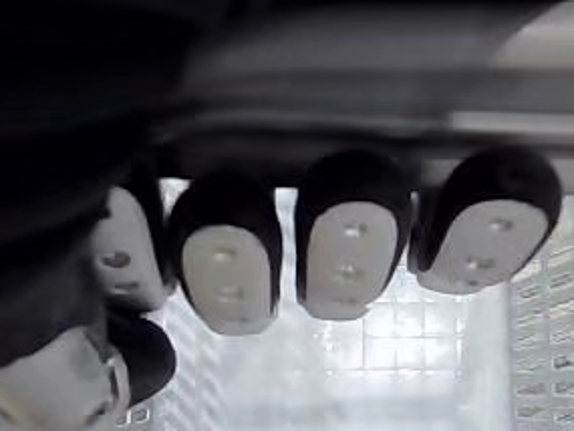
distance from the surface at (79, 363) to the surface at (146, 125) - 3.5 cm
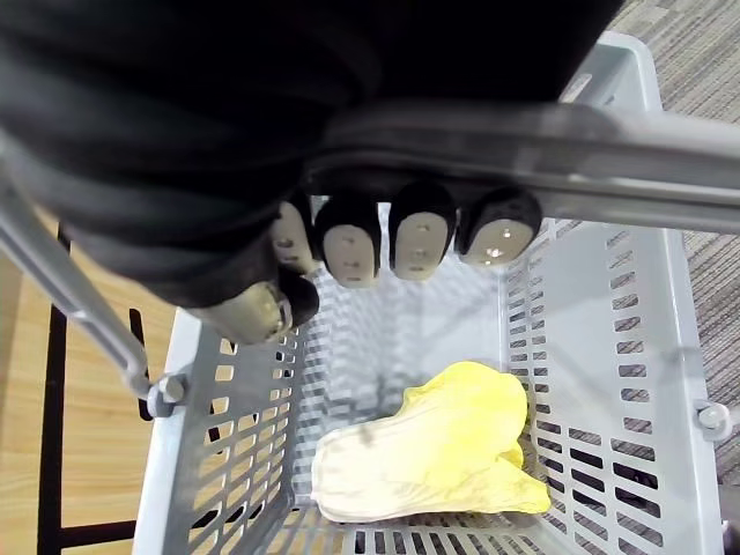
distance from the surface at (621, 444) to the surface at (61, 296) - 28.0 cm
